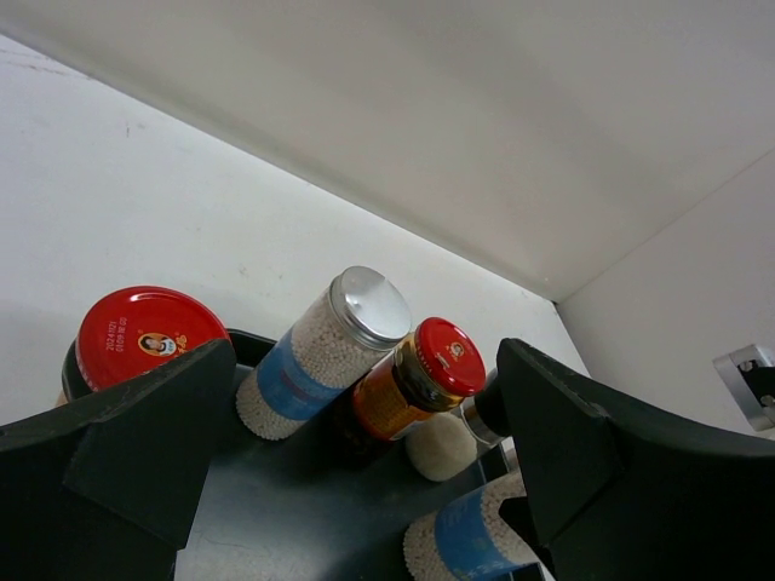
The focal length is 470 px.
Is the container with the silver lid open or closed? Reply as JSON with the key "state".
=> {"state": "closed"}
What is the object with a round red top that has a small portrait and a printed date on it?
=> It is a jar with a red lid.
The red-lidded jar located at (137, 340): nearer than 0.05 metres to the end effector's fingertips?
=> no
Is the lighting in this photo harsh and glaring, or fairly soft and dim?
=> Fairly soft and dim
